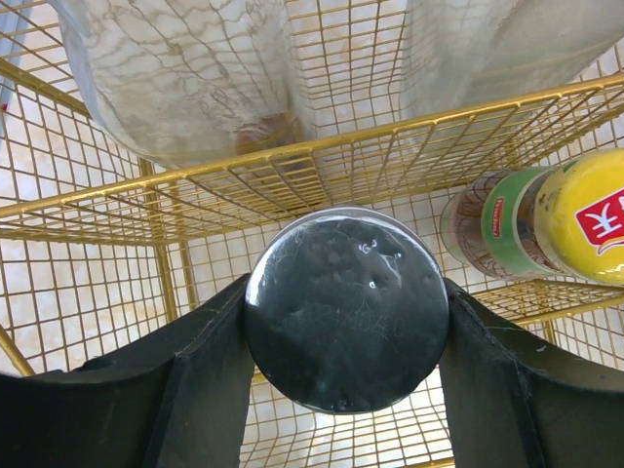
Prompt: Locate a yellow-capped bottle with one point. Not visible? Then just say "skip".
Response: (606, 219)

